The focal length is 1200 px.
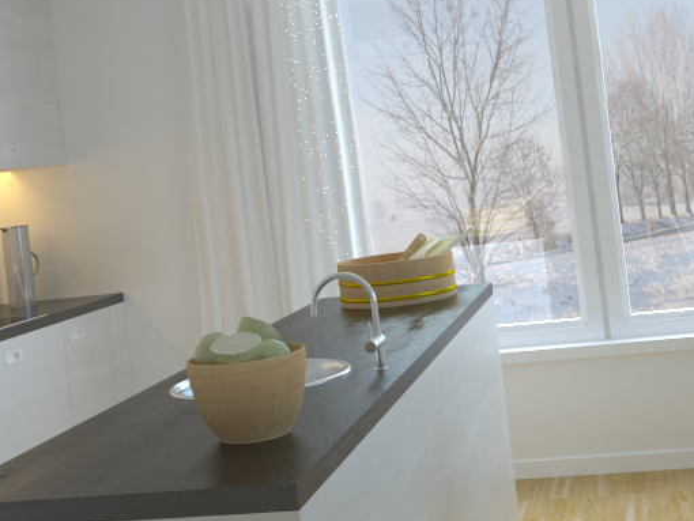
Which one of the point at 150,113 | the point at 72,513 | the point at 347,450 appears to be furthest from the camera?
the point at 150,113

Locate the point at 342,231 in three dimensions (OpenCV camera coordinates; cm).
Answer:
(-2, -12, 518)

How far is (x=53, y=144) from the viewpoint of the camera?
213 inches

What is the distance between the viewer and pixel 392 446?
7.81 ft

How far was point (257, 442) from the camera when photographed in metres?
2.05

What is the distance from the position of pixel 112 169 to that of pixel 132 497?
150 inches

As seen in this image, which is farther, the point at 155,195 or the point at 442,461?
the point at 155,195

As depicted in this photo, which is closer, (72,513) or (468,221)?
(72,513)

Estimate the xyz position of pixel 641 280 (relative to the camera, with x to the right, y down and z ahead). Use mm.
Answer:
(1243, 86, 5056)

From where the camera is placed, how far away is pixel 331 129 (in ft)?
16.9

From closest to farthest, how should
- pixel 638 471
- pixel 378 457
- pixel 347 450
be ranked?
pixel 347 450
pixel 378 457
pixel 638 471

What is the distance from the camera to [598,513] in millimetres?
4560

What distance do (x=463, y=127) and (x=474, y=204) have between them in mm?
339

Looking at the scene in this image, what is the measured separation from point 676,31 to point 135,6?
93.5 inches

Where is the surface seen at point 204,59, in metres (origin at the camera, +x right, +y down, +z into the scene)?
(-0.62, -0.88, 5.25)

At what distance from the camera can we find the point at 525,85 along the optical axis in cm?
508

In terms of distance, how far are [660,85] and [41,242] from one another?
2.85 meters

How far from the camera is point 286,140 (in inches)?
203

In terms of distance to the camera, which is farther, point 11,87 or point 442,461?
point 11,87

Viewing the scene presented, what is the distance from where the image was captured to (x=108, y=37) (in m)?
5.41

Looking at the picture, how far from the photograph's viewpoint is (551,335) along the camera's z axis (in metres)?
5.14

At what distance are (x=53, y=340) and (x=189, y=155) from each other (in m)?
1.01

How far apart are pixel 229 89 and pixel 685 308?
7.09ft
